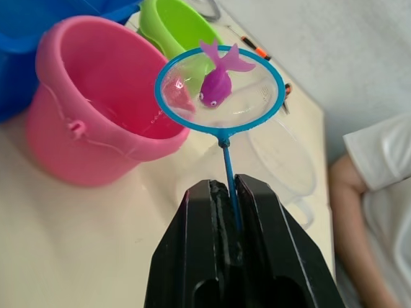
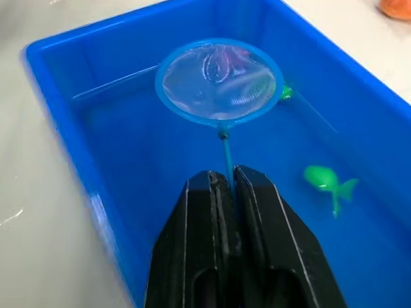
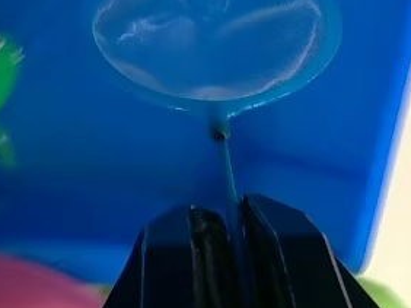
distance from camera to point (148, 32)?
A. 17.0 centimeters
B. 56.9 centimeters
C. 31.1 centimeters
A. 17.0 centimeters
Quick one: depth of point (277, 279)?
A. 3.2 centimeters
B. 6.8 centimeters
B. 6.8 centimeters
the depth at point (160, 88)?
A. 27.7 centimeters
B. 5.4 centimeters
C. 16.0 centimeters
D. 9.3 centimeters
C. 16.0 centimeters
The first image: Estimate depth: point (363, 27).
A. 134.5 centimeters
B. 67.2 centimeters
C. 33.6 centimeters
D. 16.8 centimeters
B. 67.2 centimeters
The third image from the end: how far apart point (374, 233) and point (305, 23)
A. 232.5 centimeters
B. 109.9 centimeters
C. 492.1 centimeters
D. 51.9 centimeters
D. 51.9 centimeters
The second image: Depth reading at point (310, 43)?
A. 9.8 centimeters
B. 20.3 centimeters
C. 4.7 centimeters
B. 20.3 centimeters
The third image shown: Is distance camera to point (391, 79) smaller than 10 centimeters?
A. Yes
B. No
B. No
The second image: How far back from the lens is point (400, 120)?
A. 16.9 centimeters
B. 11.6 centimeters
A. 16.9 centimeters
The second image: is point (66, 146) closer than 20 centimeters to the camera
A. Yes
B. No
A. Yes
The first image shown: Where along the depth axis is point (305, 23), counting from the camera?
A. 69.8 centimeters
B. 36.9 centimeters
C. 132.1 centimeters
A. 69.8 centimeters
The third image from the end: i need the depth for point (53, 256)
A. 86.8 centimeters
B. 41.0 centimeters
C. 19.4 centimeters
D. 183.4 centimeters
C. 19.4 centimeters
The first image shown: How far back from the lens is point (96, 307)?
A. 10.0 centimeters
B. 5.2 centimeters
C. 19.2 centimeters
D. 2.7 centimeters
C. 19.2 centimeters
